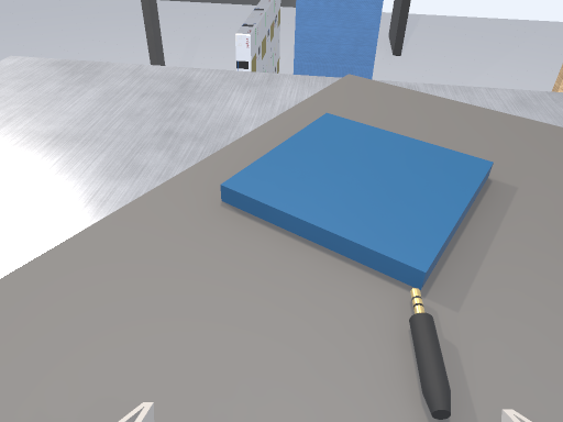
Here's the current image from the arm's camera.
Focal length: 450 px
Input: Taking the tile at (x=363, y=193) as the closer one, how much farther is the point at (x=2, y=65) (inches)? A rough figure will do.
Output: ~6 in
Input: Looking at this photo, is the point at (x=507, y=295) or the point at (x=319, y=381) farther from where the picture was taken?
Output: the point at (x=507, y=295)
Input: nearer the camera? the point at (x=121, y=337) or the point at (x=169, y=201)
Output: the point at (x=121, y=337)
